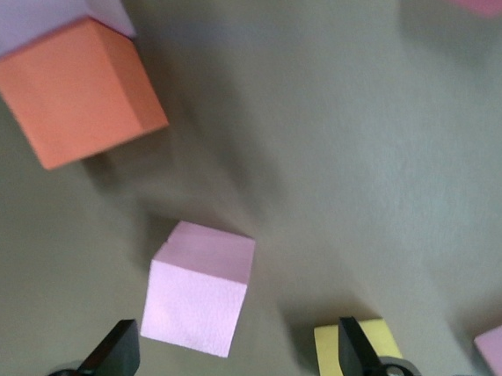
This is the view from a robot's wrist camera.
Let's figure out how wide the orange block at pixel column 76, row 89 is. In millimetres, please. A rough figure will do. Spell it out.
eighty millimetres
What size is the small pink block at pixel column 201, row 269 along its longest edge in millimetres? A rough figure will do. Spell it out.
eighty-two millimetres
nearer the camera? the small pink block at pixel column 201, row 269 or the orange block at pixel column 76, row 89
the orange block
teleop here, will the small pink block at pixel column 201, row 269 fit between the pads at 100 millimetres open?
yes
